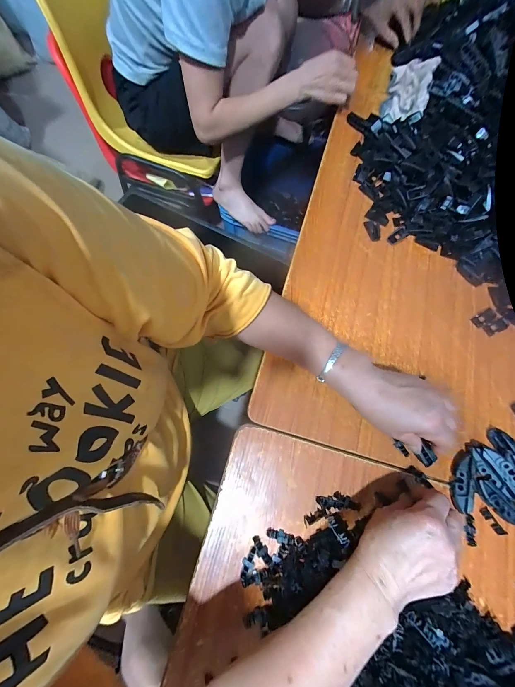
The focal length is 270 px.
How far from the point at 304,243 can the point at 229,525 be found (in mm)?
430

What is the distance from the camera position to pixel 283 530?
1.091 feet

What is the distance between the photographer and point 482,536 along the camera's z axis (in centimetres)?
34.1

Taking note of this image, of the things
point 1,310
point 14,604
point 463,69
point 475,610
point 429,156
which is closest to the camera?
point 1,310

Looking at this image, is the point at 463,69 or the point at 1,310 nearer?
the point at 1,310

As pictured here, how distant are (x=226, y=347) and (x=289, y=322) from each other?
200 mm

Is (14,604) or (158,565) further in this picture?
(158,565)

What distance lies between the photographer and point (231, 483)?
345 millimetres

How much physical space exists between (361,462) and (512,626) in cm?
24.5

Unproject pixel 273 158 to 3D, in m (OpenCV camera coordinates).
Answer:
(0.058, -0.693, 1.003)

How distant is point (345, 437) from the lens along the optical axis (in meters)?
0.369

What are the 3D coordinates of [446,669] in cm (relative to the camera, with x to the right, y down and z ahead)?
(19.5, 33.5, 27.5)

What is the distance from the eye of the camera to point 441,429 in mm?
287

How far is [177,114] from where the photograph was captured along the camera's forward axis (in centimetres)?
62.2

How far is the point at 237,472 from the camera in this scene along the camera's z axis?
35.0 centimetres

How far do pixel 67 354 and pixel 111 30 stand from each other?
83.1 centimetres

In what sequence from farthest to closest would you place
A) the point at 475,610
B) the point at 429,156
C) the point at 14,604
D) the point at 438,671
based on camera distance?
the point at 429,156 → the point at 475,610 → the point at 438,671 → the point at 14,604

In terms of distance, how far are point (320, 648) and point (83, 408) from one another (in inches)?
10.69

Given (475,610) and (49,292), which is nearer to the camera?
(49,292)

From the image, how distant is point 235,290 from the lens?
297mm

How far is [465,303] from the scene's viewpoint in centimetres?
44.7

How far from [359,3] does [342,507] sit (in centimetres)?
108.0

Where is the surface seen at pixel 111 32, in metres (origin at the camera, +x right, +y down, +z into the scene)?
(-0.325, -0.694, 0.597)
